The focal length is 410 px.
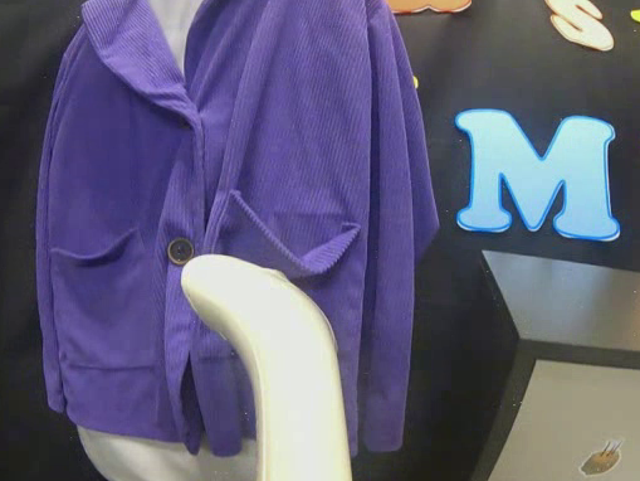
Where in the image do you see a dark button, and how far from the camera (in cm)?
[180,249], 30.4 cm

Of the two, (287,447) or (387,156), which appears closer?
(287,447)

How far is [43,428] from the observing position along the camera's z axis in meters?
0.732

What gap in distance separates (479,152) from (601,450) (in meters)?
0.698

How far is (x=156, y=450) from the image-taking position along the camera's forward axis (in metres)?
0.339

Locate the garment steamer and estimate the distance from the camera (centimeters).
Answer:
(291,451), 10.4 centimeters

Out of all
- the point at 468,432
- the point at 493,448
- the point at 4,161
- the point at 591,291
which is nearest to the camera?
the point at 493,448

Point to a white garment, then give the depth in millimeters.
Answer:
[165,475], 343 millimeters

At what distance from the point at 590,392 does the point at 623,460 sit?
0.102 meters

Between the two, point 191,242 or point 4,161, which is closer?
point 191,242

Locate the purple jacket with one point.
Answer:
(240, 186)

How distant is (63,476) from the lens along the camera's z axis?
0.747 metres

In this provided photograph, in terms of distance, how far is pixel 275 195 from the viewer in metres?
0.306

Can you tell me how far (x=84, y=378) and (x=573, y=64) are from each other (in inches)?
42.91

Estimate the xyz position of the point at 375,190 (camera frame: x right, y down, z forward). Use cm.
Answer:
(4.3, -4.5, 31.8)

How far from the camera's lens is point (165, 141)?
315 millimetres

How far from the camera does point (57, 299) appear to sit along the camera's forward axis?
366mm

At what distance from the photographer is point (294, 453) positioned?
10.3cm

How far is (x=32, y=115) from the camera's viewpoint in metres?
0.746

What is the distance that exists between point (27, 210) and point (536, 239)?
108.8 centimetres

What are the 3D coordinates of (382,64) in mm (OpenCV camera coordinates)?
(52, -169, 312)
